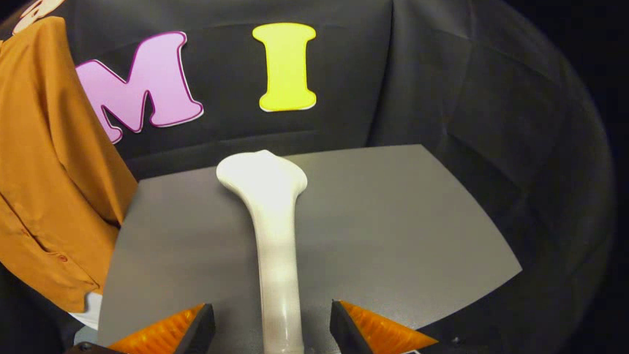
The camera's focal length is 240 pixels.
Tell me how far into the scene the point at x=170, y=55 sits, measured from the camera. Give it in inches. 18.0
Compared with the point at x=382, y=211, is the white garment steamer at x=274, y=235 farther from the camera? (yes/no) no
which one is more distant the grey table at x=398, y=228 or the point at x=143, y=181 point at x=143, y=181
